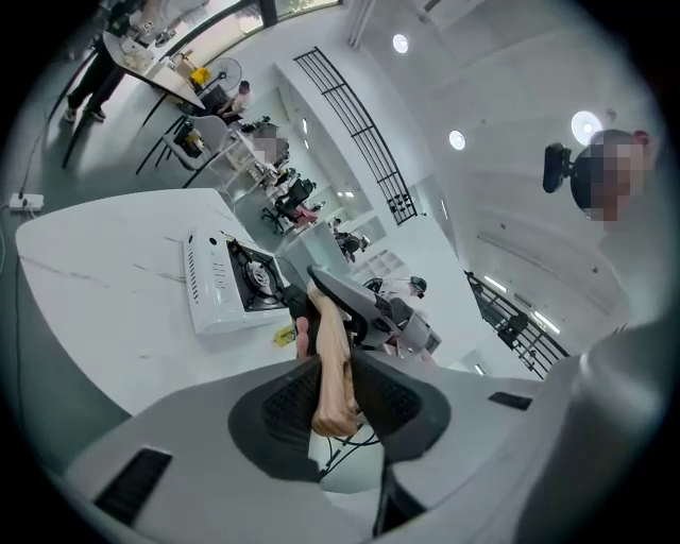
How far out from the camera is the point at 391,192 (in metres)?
4.562

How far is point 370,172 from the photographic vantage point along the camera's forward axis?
4.125m

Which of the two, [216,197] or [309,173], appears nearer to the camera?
[216,197]

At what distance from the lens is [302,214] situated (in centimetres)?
312.7

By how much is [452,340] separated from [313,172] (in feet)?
18.318

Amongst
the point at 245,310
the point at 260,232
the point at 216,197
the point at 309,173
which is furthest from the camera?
the point at 309,173

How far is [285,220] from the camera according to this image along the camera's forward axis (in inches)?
137.35

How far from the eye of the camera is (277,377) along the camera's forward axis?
69mm

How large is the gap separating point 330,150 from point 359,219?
2201 millimetres

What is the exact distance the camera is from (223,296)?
299 millimetres

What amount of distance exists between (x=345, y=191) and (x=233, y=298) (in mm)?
5427

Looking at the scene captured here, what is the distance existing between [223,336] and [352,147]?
493.8 cm

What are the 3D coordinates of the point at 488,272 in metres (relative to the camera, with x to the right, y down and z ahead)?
(5.211, 0.037, 4.460)

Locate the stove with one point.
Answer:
(227, 283)

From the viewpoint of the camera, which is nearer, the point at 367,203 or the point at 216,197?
the point at 216,197

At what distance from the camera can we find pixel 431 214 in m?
5.157

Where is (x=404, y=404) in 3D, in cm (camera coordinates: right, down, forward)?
(3.0, 6.1, 5.8)

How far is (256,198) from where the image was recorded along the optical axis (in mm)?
3089
